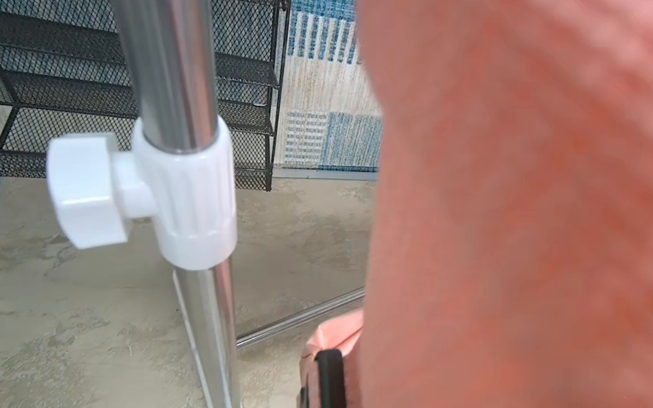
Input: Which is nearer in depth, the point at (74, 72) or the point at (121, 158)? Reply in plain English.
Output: Looking at the point at (74, 72) and the point at (121, 158), the camera sits closer to the point at (121, 158).
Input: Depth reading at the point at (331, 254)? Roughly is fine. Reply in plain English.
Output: The point at (331, 254) has a depth from the camera of 59 cm.
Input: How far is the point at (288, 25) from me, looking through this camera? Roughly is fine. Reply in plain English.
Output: The range from the camera to the point at (288, 25) is 51 cm.
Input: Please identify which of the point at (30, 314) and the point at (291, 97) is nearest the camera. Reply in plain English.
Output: Looking at the point at (30, 314) and the point at (291, 97), what sits nearer the lens is the point at (30, 314).
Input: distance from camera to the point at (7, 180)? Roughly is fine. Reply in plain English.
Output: The point at (7, 180) is at a depth of 58 cm.
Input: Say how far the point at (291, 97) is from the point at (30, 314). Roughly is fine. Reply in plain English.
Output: The point at (291, 97) and the point at (30, 314) are 41 cm apart.
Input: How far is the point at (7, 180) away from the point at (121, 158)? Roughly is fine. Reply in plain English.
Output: The segment joining the point at (7, 180) and the point at (121, 158) has a length of 60 cm.
